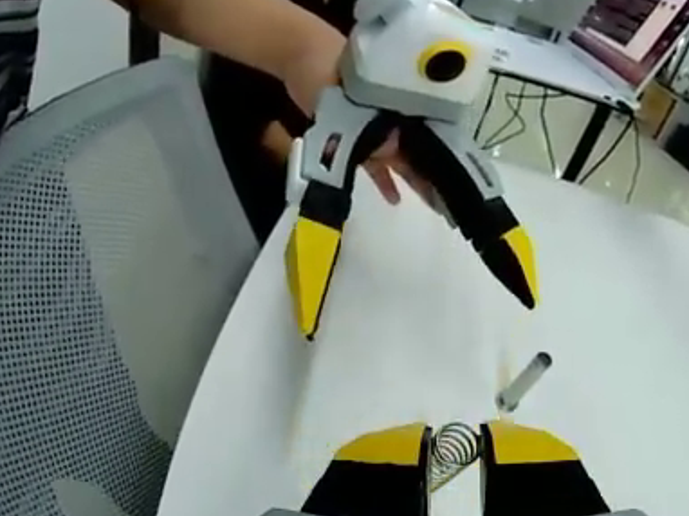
Depth ordering question: point [303, 273] in front of point [175, 89] relative to the camera?
a) No
b) Yes
b

If I'm looking through this camera, how far away is point [381, 87]?
a) 18.5 cm
b) 8.6 cm
a

Where along the depth axis is point [518, 388], counting from the camera?
a) 21.5 cm
b) 62.7 cm
c) 36.7 cm
a

When you look at this picture and think about how far things are from the camera, which would you say is nearer, point [237, 257] or point [673, 226]?
a) point [237, 257]
b) point [673, 226]
a

Kindly provide the distance between point [466, 74] and point [381, 87].
a) 1.4 cm
b) 2.5 cm
c) 8.4 cm
d) 4.6 cm
d

distance point [518, 388] and point [175, 89]
a) 49.3 cm
b) 30.3 cm
b

What is the depth value of point [466, 74]?
a) 17.9 cm
b) 8.6 cm
c) 37.3 cm
a

Point [303, 273] and point [237, 257]: distance?
a) 8.9 cm
b) 16.6 cm
b

